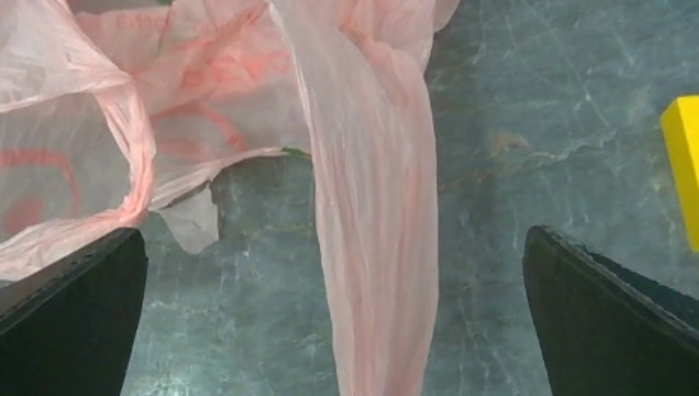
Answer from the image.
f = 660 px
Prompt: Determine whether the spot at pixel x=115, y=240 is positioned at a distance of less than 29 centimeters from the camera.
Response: yes

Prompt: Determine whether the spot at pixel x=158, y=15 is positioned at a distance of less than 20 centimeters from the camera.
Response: no

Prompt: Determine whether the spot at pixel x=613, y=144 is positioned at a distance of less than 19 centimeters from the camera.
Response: no

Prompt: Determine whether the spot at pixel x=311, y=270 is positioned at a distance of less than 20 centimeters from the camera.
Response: no

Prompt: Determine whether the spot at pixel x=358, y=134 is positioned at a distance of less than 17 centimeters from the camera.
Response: no

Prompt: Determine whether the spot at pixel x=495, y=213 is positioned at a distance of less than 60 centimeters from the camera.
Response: yes

